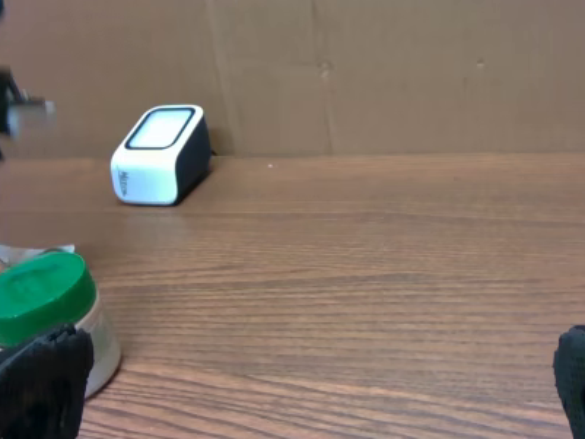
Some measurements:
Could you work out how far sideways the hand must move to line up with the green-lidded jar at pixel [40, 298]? Approximately 0.182m left.
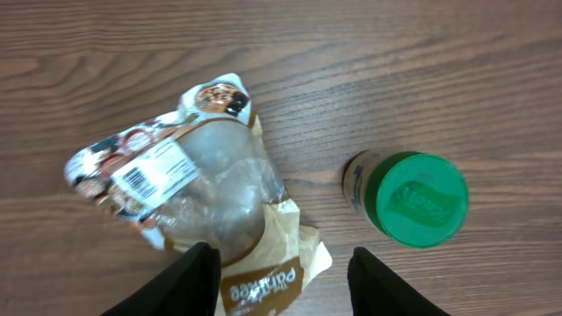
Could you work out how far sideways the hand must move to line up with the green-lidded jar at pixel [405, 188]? Approximately 0.083m right.
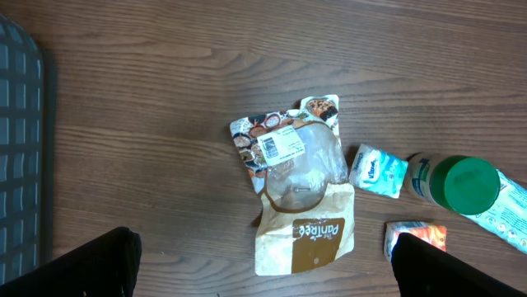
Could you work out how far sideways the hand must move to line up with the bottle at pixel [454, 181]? Approximately 0.211m right.
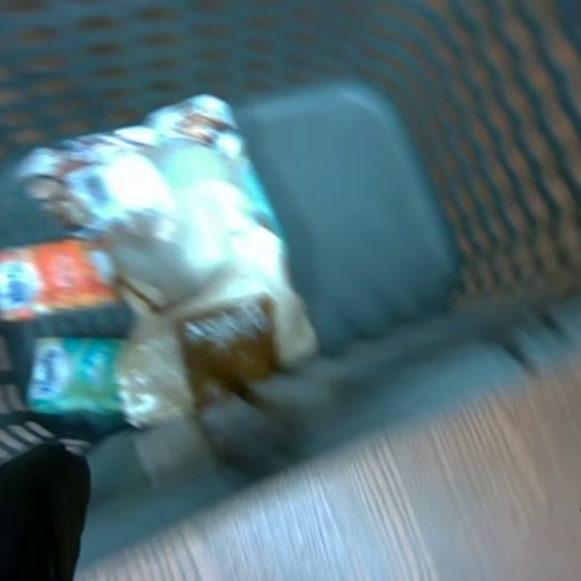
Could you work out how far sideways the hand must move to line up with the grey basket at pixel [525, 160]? Approximately 0.133m right.
